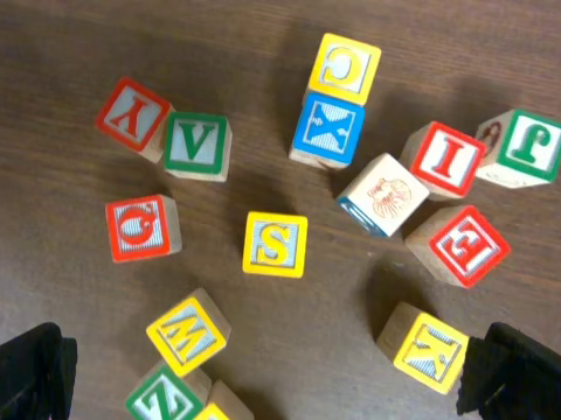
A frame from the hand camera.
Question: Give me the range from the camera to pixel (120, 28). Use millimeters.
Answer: 221mm

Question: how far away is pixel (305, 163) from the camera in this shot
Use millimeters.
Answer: 220mm

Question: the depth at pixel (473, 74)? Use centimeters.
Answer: 23.2cm

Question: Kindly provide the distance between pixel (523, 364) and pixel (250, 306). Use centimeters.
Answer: 15.4cm

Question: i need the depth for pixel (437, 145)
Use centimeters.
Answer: 19.7cm

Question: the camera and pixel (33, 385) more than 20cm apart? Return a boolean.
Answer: False

